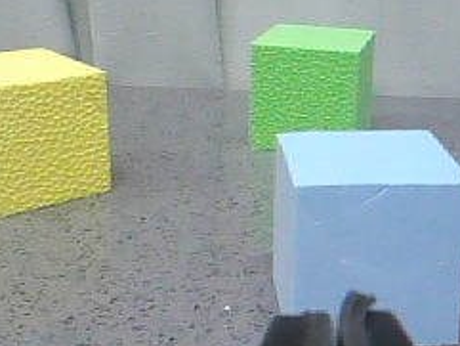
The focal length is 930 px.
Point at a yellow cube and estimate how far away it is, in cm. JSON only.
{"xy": [18, 117], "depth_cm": 41.3}
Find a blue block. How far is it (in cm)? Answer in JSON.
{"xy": [371, 203], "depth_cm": 30.5}
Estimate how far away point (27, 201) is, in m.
0.43
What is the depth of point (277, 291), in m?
0.36
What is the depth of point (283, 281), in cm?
33.9
